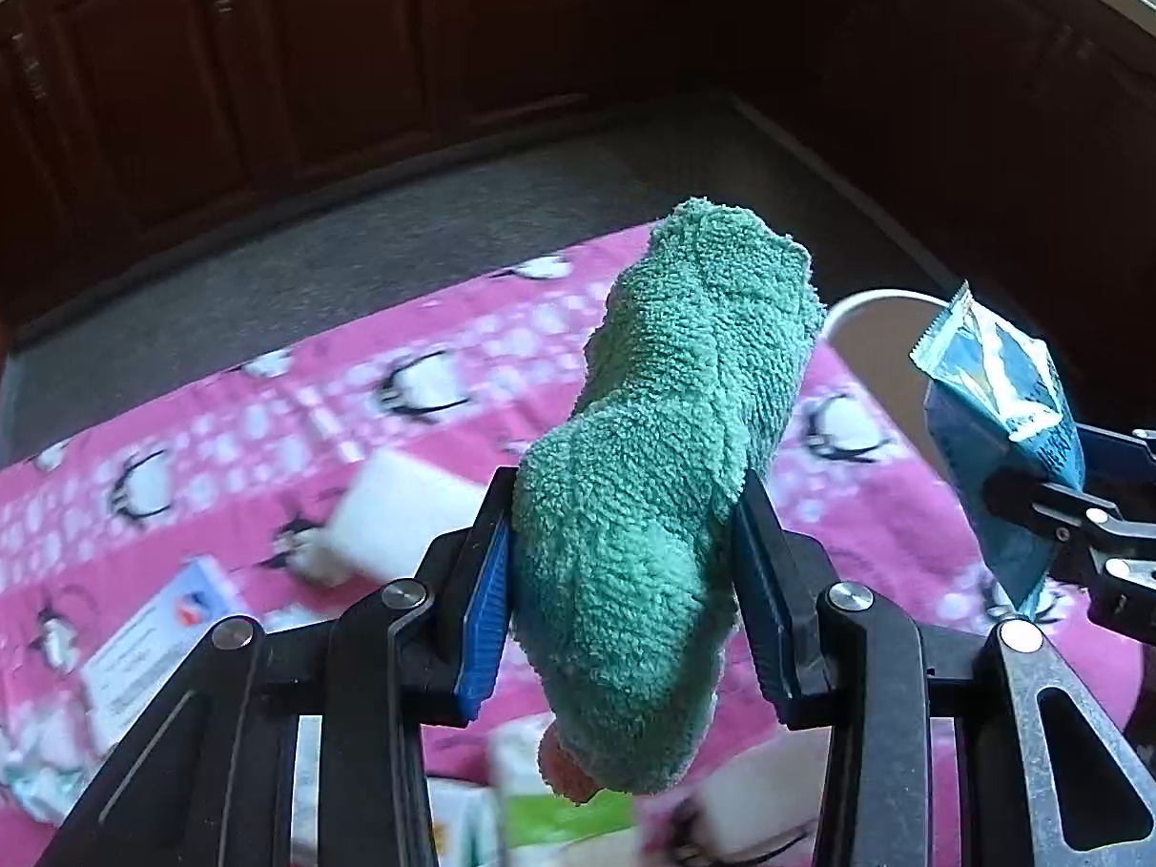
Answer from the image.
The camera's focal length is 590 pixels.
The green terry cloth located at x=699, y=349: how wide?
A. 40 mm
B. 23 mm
A
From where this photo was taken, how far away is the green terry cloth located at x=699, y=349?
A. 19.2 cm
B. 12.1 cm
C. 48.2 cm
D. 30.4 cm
B
